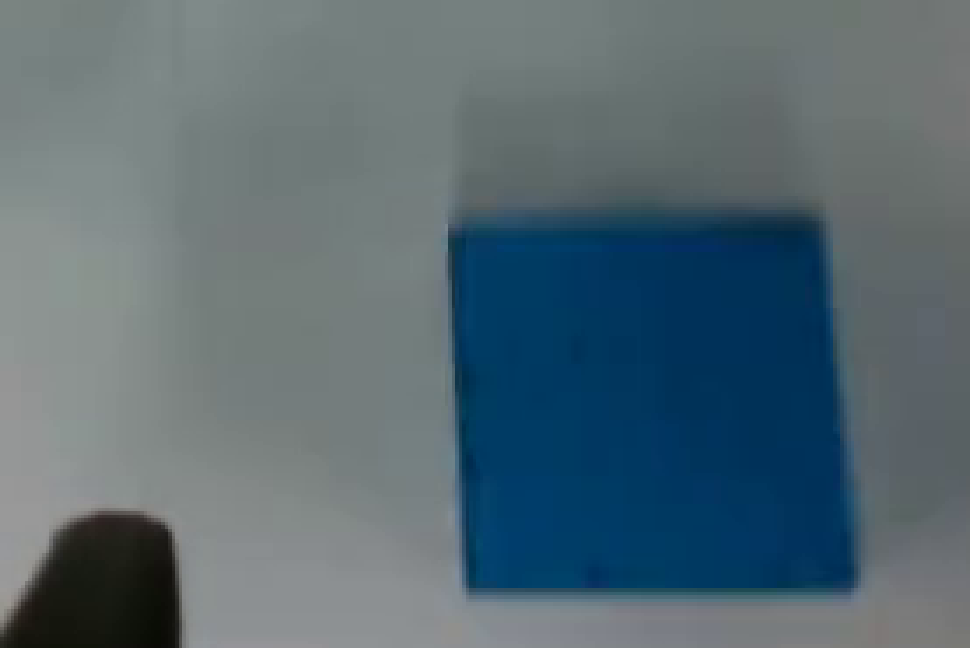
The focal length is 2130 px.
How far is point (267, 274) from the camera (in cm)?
32.3
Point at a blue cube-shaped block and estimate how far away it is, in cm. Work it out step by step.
Position in the image: (649, 387)
Opposite edges: (459, 410), (837, 400)
Span in the image = sqrt((837 - 459)^2 + (410 - 400)^2) = 378 px
Actual span ≈ 4.6 cm
Depth = focal length * actual span / span in the image = 2130 * 4.6 / 378 = 25.9 cm
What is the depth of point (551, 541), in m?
0.264
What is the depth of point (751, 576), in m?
0.261
